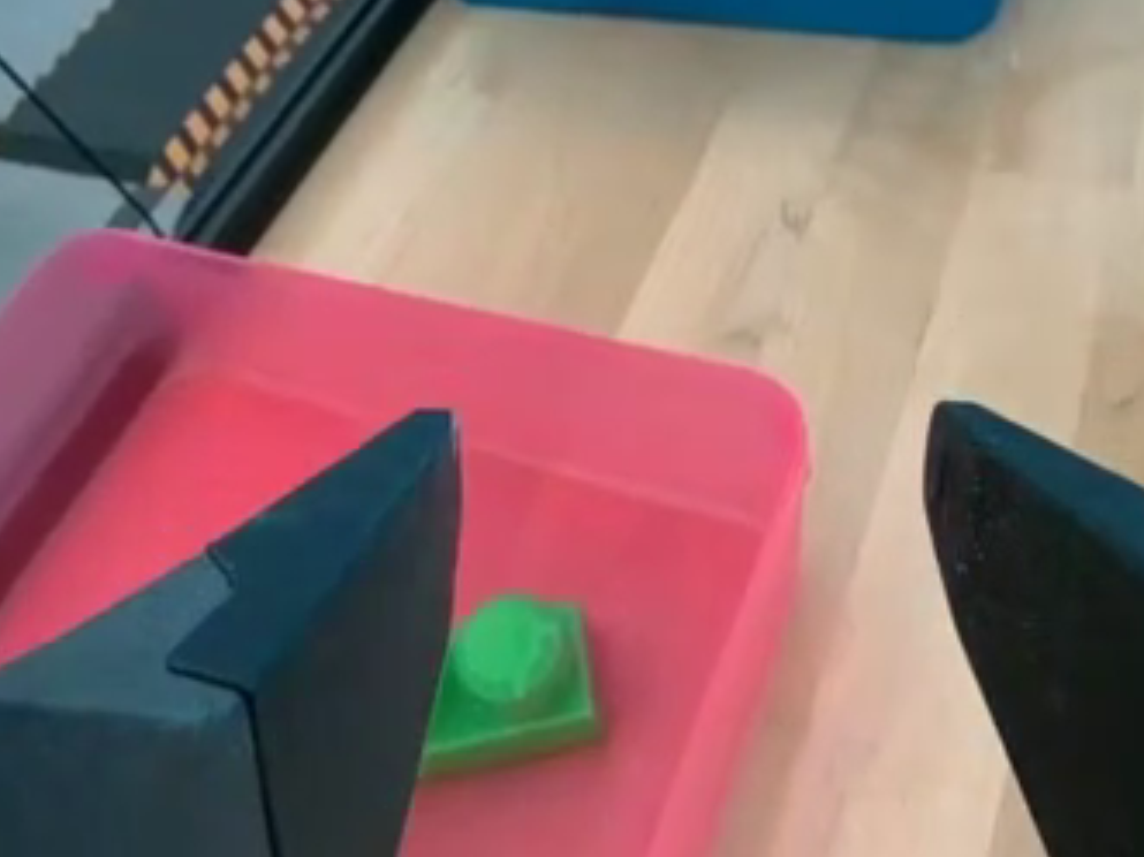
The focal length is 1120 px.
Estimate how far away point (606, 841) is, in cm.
27.3
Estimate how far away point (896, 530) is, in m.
0.304
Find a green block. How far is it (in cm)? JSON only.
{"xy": [516, 696], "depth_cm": 26.7}
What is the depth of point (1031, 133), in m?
0.379
